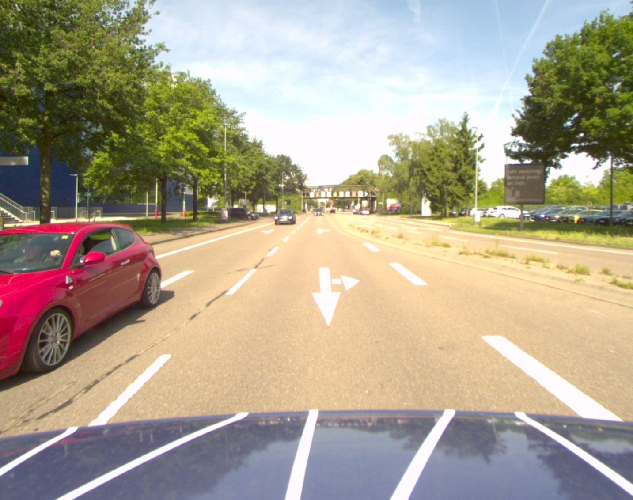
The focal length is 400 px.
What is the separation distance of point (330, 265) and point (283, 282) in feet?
7.98

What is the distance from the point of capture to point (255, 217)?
51519 millimetres

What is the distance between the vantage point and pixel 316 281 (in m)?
9.11

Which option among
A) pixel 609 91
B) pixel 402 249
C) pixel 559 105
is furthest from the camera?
pixel 559 105

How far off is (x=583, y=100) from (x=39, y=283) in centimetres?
2493

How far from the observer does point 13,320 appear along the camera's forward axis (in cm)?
372

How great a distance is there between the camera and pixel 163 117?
104 ft

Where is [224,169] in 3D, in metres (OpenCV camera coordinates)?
(-9.89, -8.68, 42.32)

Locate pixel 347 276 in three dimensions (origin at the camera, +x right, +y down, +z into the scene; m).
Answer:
(0.74, 0.61, 9.70)

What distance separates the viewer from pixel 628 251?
55.9 ft

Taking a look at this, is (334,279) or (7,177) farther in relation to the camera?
(7,177)

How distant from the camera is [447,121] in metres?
63.5

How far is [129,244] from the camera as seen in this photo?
6.24 metres

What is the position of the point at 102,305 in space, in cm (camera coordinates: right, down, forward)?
(-265, 67, 505)

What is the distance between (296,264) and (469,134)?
4389 centimetres

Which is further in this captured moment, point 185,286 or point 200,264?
point 200,264

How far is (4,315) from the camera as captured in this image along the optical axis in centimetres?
370

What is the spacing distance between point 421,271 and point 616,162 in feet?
72.8

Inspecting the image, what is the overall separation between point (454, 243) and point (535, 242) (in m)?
5.22

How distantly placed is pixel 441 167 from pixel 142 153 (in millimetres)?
41355

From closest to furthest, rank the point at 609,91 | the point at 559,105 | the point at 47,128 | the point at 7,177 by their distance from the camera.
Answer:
the point at 47,128 < the point at 609,91 < the point at 559,105 < the point at 7,177

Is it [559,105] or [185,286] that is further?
[559,105]

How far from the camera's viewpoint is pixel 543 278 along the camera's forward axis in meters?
8.05
